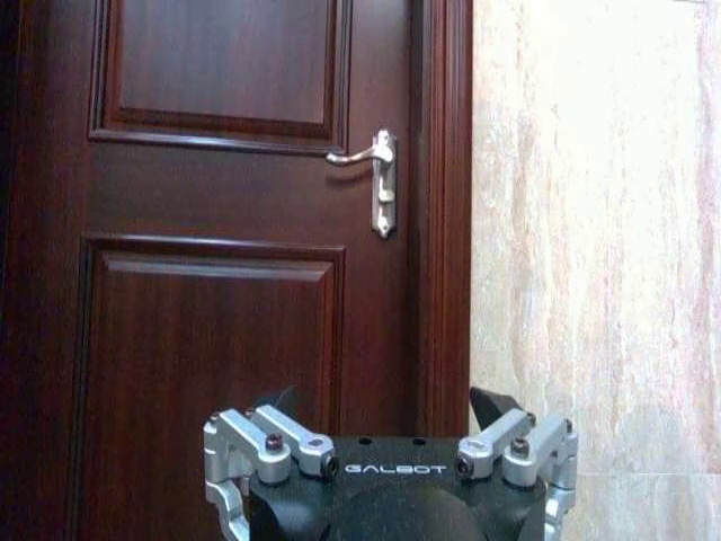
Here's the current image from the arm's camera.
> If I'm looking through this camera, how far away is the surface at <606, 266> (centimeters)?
About 58.9 centimeters.
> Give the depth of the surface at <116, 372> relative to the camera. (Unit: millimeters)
The camera is 609 millimeters from the surface at <116, 372>.
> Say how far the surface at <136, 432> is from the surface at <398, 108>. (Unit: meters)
Just about 0.619 meters.
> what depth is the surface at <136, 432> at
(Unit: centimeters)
Close to 60.9 centimeters.
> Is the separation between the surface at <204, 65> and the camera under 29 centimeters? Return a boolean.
False
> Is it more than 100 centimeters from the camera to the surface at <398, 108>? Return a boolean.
False
